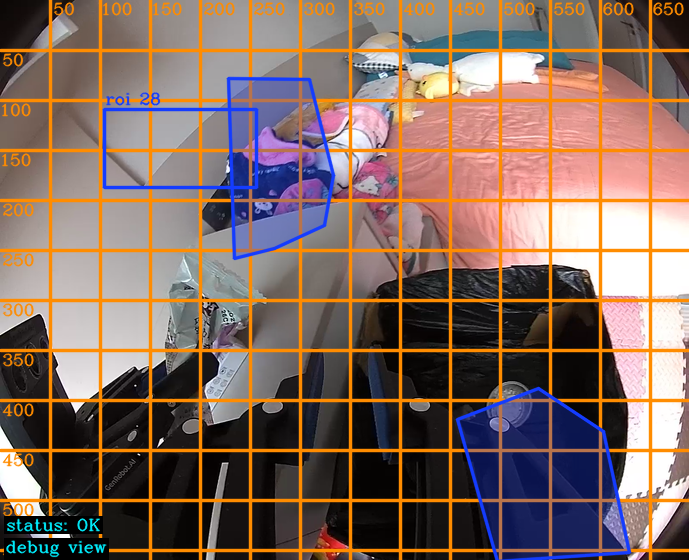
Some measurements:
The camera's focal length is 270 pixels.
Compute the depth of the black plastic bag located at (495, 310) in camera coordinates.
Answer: 333 mm
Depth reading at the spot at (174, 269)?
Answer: 568 mm
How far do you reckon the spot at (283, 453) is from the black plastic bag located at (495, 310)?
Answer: 356 mm
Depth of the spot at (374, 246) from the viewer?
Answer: 395 mm
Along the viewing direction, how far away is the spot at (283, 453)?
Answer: 64 mm
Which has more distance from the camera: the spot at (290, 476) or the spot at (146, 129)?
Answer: the spot at (146, 129)
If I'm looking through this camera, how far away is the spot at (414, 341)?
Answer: 461 mm
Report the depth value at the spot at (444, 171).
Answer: 703 mm
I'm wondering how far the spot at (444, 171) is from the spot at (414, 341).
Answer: 540 mm
